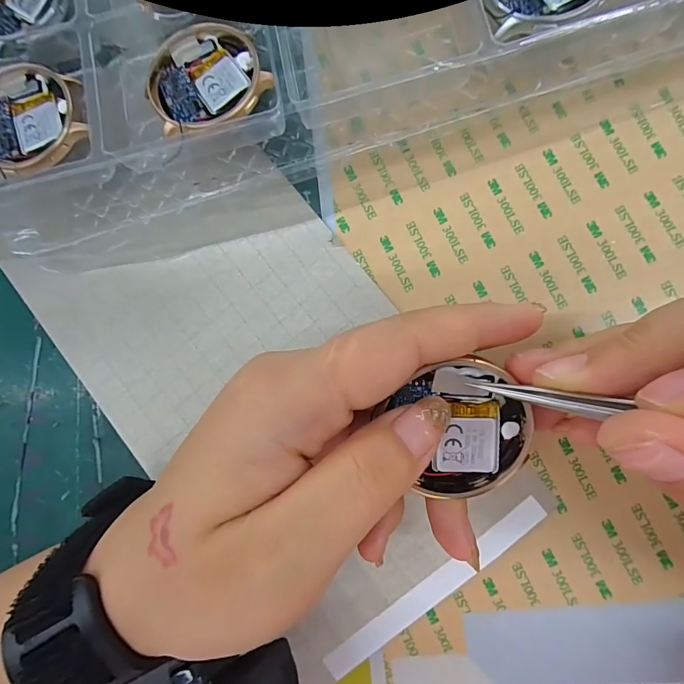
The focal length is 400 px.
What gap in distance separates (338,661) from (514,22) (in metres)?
0.25

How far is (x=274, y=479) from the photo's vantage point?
0.306 ft

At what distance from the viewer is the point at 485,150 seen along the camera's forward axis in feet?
0.58

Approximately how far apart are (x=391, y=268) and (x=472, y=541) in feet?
0.35

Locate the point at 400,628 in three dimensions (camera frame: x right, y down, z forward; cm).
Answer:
(2.3, 11.5, 16.3)

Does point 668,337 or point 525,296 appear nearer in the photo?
point 668,337

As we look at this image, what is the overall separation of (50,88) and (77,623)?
19.6 centimetres

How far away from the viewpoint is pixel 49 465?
0.18 metres

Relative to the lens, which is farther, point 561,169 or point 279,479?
point 561,169

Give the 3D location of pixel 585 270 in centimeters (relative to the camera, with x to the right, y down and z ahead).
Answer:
(10.1, -3.0, 16.7)

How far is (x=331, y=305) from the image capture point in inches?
6.93

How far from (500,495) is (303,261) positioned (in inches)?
5.01

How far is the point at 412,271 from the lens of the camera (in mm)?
175

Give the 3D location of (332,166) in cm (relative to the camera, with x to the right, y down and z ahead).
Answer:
(-0.4, -7.8, 17.9)

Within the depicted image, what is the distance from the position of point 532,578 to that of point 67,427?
0.21 meters

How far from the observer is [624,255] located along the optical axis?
16.6cm

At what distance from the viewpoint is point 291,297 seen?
17.9 centimetres

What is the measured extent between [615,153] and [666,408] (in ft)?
0.45

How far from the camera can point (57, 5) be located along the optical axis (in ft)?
0.56

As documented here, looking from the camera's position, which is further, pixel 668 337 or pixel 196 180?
pixel 196 180

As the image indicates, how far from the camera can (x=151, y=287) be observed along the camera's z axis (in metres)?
0.19
